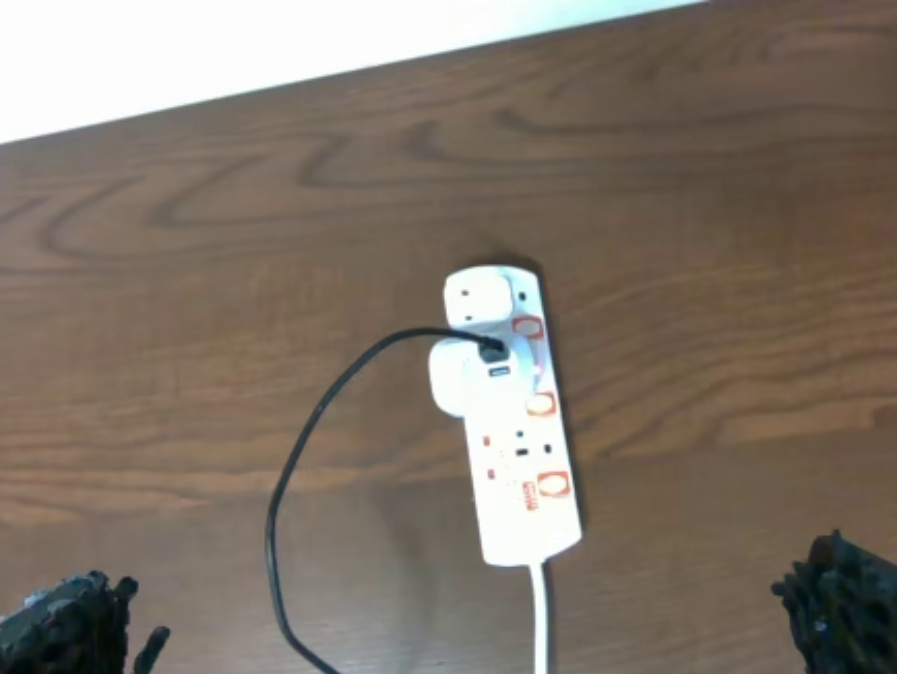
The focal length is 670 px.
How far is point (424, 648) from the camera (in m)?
0.455
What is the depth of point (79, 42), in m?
0.517
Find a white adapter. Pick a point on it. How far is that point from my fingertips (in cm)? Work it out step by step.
Where the fingertips would meet: pixel (436, 615), depth ≈ 9.5 cm
White adapter: pixel (492, 391), depth ≈ 42.9 cm
Forward = object depth − fingertip depth = 42.9 − 9.5 = 33.4 cm
Right of the fingertips ≈ 3.6 cm
Down from the fingertips ≈ -2.0 cm
Total distance = √(forward² + right² + down²) = √(33.4² + 3.6² + (-2.0)²) = 33.7 cm
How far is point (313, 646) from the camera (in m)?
0.467
